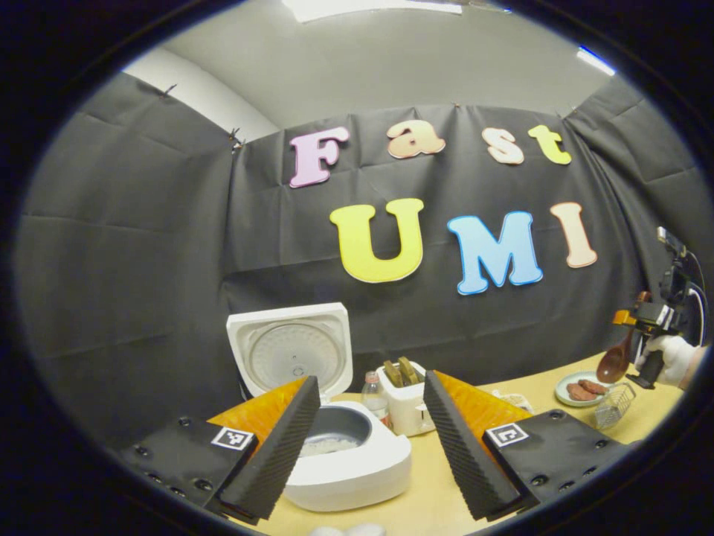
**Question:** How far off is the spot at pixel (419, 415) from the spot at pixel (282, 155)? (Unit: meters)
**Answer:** approx 1.331 meters

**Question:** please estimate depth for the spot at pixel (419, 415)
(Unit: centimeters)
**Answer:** Looks like 48.9 centimeters.

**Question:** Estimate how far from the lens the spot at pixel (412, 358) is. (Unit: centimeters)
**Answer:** It's roughly 84.2 centimeters from the lens.

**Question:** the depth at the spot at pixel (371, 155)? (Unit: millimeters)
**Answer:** The depth is 960 millimeters.

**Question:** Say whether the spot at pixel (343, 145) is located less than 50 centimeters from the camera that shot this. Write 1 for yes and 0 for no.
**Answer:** 0

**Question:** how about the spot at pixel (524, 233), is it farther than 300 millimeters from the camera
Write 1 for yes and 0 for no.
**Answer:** 1

